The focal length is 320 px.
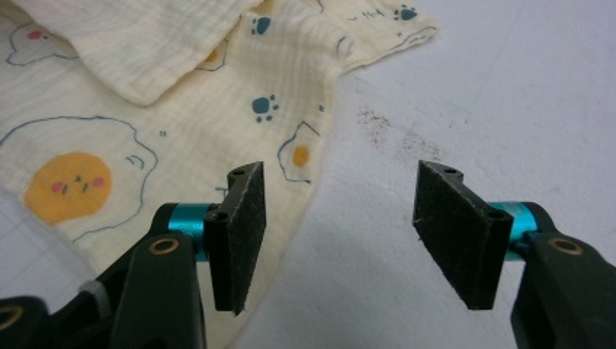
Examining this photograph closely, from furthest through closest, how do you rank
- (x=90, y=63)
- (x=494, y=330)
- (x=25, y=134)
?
(x=90, y=63), (x=25, y=134), (x=494, y=330)

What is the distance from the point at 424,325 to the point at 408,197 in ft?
0.175

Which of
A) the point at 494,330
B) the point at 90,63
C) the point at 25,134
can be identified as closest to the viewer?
the point at 494,330

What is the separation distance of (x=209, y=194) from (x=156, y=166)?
0.031m

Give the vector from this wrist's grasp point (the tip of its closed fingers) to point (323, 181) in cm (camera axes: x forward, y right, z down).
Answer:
(3.5, -0.2, -0.3)

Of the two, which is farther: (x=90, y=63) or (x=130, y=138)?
(x=90, y=63)

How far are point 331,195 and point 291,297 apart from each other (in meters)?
0.047

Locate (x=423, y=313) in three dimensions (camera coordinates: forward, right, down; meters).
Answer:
(0.117, 0.043, 0.052)

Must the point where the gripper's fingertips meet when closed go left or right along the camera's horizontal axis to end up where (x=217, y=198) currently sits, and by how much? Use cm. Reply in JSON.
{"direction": "left", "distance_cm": 4.9}

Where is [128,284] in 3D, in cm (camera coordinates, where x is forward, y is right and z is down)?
(5.4, -3.1, 1.9)

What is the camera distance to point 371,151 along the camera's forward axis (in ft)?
0.515

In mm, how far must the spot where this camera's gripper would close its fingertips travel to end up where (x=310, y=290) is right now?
39

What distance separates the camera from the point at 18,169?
146 millimetres

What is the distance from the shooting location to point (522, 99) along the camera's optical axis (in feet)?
0.592

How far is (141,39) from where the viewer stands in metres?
0.196

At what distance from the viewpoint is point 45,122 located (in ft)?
0.530

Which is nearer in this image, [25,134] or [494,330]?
[494,330]

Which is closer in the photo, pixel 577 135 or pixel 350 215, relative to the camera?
pixel 350 215

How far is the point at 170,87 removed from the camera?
0.178 m

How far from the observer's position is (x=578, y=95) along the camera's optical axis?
18.4 cm

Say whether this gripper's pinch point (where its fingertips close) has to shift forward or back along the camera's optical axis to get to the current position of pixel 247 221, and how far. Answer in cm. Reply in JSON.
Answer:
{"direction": "back", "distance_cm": 3.2}

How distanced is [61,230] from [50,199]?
0.056 feet

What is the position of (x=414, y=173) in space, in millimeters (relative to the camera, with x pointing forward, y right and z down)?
(151, 51, 0)

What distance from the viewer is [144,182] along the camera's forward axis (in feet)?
0.472

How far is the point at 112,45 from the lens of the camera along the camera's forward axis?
0.629 feet

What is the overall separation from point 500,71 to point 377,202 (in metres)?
0.127
